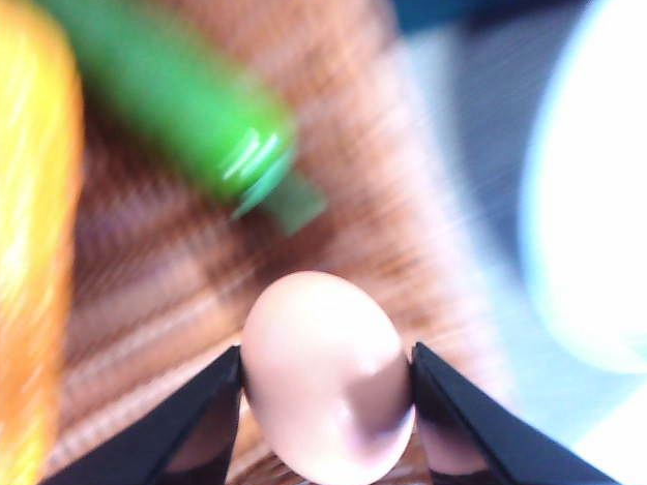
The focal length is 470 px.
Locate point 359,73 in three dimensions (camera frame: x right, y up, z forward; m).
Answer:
(0.011, 0.049, 0.136)

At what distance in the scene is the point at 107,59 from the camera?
13.6 cm

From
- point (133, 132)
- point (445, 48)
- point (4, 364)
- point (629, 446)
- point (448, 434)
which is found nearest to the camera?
point (448, 434)

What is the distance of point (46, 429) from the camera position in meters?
0.127

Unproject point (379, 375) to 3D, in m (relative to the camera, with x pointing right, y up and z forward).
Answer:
(0.013, -0.031, 0.108)

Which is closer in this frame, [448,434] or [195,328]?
[448,434]

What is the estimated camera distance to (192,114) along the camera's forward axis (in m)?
0.137

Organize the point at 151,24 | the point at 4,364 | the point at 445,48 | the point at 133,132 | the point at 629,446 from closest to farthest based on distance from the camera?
1. the point at 4,364
2. the point at 151,24
3. the point at 133,132
4. the point at 445,48
5. the point at 629,446

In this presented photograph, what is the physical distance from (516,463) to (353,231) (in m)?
0.099

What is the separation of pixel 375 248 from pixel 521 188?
0.363 feet

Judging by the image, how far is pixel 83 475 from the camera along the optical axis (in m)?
0.071

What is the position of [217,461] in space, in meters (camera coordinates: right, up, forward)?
(-0.022, -0.047, 0.101)

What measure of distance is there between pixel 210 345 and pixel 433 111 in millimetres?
139

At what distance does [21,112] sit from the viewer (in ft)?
0.372

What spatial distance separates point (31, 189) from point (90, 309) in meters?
0.058

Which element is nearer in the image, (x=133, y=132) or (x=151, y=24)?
(x=151, y=24)

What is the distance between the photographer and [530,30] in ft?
0.750

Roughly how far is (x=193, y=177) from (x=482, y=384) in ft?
0.383

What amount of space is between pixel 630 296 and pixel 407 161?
18.8 centimetres

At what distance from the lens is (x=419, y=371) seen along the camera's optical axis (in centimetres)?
11.1

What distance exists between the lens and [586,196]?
0.242 meters

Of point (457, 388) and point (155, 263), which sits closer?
point (457, 388)

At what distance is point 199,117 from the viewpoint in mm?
137
